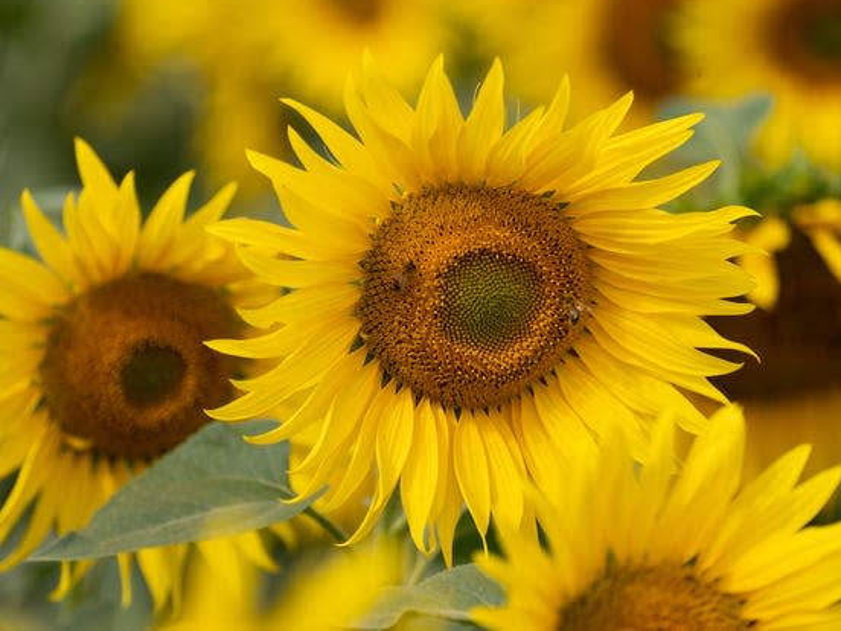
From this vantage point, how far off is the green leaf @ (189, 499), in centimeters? I'd say 103.4 centimeters.
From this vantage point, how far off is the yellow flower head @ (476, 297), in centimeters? I'd say 105.7 centimeters.
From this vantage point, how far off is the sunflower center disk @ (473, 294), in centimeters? I'd say 105.5 centimeters.
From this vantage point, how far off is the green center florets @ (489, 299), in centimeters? I'd say 105.8 centimeters.
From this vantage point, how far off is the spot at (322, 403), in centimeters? I'd say 101.2 centimeters.
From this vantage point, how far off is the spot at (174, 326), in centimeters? I'd say 110.5 centimeters.
